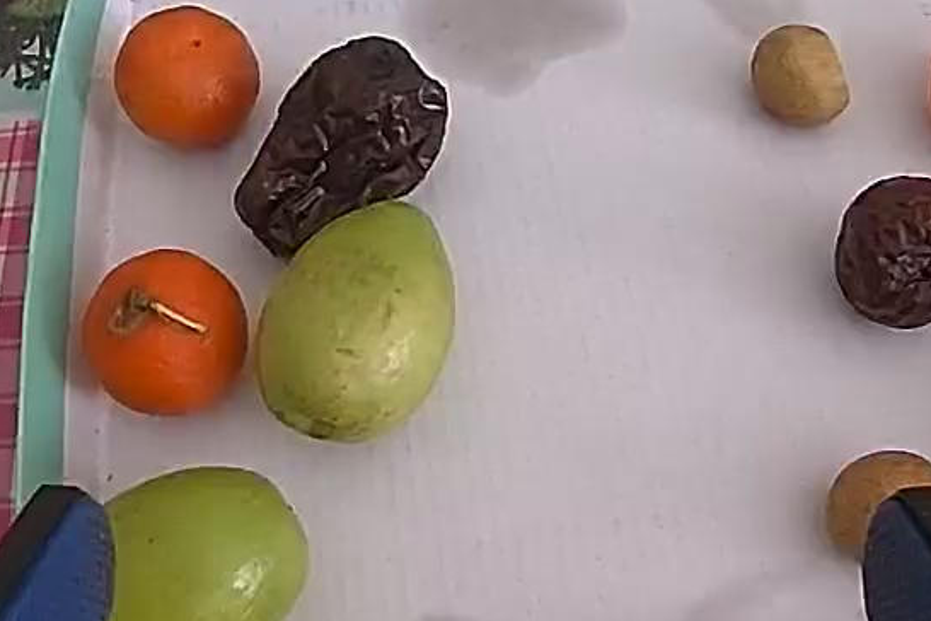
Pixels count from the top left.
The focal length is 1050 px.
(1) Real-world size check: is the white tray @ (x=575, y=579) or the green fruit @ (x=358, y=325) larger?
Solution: The white tray.
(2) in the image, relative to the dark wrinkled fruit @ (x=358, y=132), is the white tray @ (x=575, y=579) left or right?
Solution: Right.
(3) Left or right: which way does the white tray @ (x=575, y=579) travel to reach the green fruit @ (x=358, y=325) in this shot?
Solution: Left.
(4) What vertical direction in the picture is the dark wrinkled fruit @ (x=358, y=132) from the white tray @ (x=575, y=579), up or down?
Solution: Up.
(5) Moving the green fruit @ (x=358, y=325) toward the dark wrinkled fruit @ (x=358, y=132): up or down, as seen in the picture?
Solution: Up.
